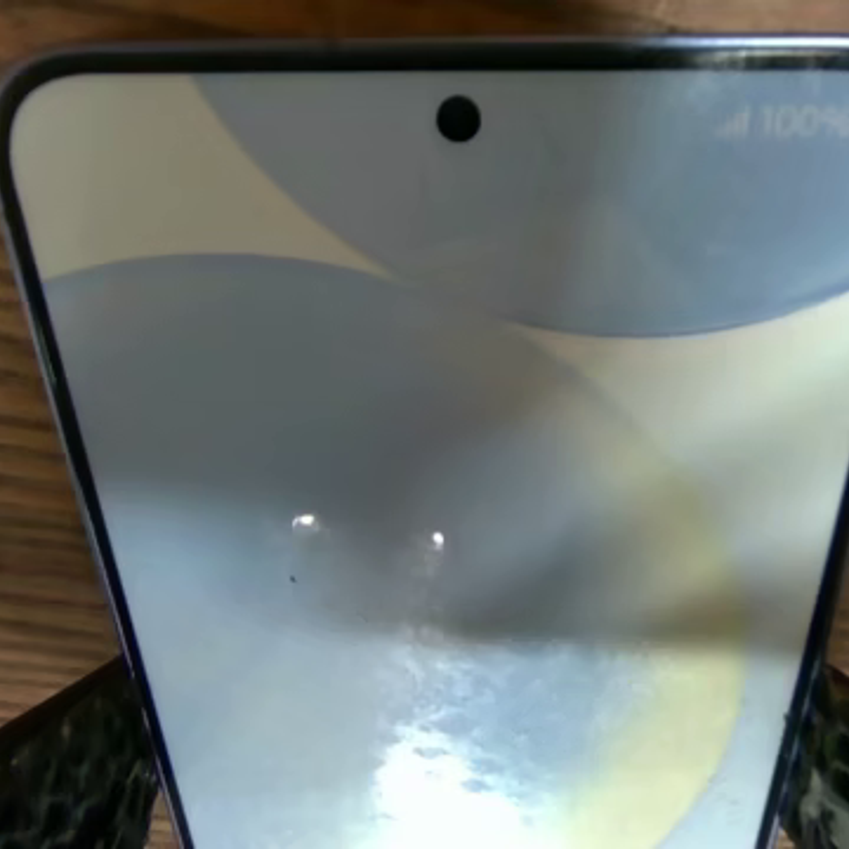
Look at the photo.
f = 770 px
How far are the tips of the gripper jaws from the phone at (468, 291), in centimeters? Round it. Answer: About 5 centimeters straight-line.
